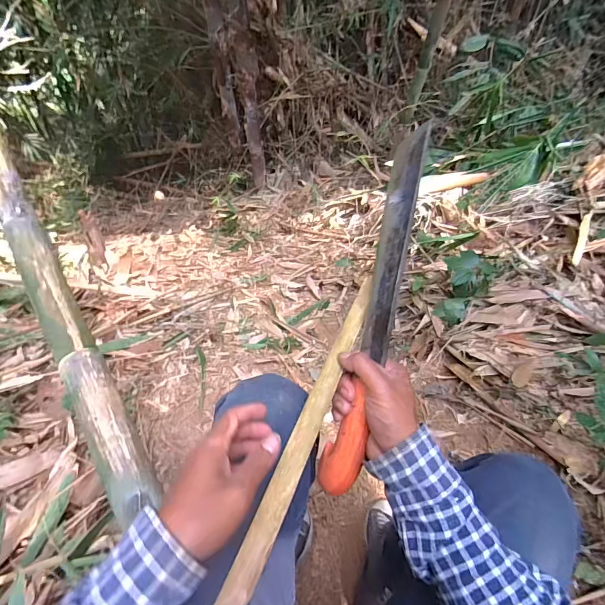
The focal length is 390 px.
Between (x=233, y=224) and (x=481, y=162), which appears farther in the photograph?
(x=233, y=224)

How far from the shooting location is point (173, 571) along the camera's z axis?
0.27 m

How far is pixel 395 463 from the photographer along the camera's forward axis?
0.35 m

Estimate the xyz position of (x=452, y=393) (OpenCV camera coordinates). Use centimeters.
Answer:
(41.5, 25.0, 107.2)

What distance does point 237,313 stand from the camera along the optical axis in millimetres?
1892

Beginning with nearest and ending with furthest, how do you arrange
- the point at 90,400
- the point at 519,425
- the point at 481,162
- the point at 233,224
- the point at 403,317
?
the point at 90,400 < the point at 519,425 < the point at 403,317 < the point at 481,162 < the point at 233,224

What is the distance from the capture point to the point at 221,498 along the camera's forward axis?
294 millimetres

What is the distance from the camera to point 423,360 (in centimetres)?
123.1

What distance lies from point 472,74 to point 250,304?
5.909ft

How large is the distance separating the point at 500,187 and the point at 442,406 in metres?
1.17

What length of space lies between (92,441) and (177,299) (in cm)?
125.1

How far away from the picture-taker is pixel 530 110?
1.99 meters

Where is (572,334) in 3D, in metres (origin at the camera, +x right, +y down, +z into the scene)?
(0.816, 0.096, 1.151)

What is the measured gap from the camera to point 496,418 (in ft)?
3.08

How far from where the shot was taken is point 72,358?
2.367 ft

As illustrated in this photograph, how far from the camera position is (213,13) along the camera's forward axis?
2.23 meters

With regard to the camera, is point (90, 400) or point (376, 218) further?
point (376, 218)

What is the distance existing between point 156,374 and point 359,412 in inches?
42.69

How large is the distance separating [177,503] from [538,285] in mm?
1309

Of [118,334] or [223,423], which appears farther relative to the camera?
[118,334]

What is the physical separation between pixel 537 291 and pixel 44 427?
57.58 inches

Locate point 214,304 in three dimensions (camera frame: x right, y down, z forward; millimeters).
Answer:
(-430, 8, 1915)

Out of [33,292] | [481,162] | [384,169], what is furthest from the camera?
[384,169]
